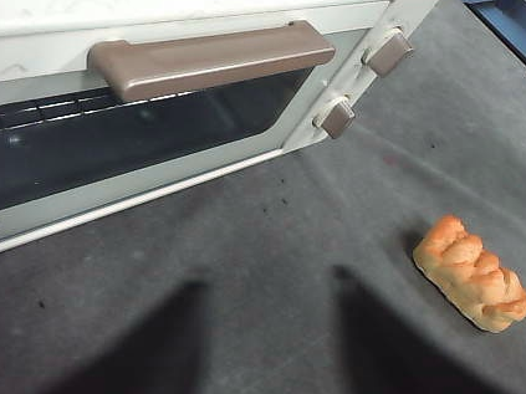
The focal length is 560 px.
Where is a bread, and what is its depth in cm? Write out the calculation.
Position in the image: (474, 271)
Endpoints: (449, 301), (495, 255)
Apparent span = sqrt((495 - 449)**2 + (301 - 255)**2) = 65 px
True span ~ 5.7 cm
Depth = focal length * true span / apparent span = 560 * 5.7 / 65 = 49.1 cm
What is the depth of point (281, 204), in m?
0.491
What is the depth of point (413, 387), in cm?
7.5
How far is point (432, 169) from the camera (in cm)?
62.9
